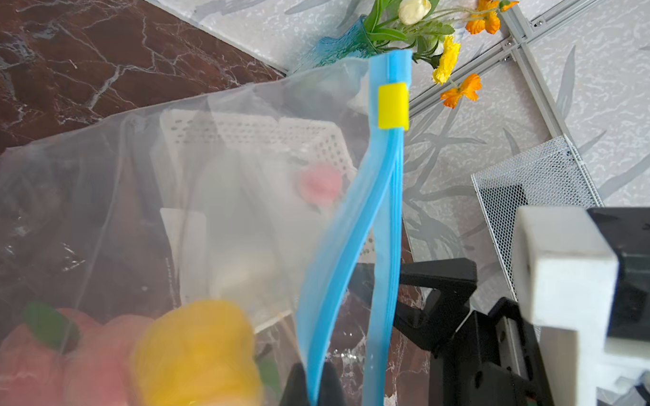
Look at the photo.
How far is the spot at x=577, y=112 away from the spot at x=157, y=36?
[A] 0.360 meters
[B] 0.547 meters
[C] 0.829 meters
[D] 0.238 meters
[C] 0.829 meters
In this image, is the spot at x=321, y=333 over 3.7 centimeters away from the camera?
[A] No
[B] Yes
[B] Yes
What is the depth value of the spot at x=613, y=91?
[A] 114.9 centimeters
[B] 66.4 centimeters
[B] 66.4 centimeters
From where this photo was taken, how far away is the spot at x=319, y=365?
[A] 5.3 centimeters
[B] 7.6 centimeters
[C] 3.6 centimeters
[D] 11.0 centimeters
[B] 7.6 centimeters
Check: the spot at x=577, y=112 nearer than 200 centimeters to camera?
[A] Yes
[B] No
[A] Yes
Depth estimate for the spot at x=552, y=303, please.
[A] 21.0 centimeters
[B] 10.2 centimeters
[B] 10.2 centimeters
